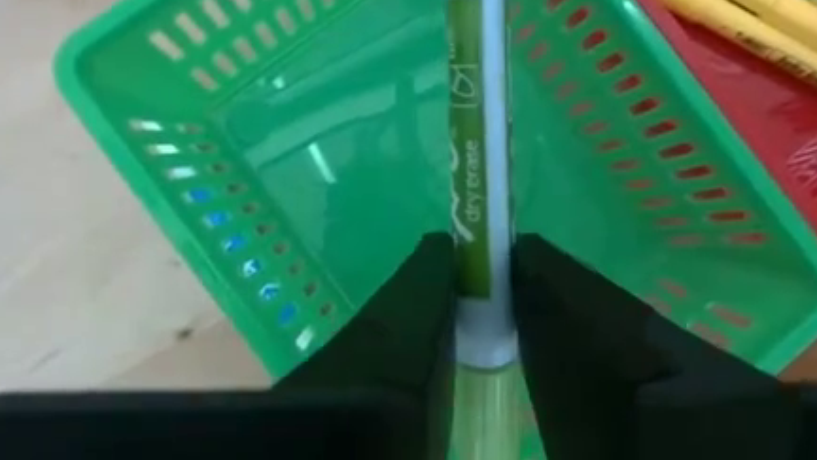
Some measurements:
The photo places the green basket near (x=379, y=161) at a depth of 7.1 inches.
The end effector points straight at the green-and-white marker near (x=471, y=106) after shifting 0.1 inches to the left and 1.1 inches up.
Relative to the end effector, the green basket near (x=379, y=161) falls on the left.
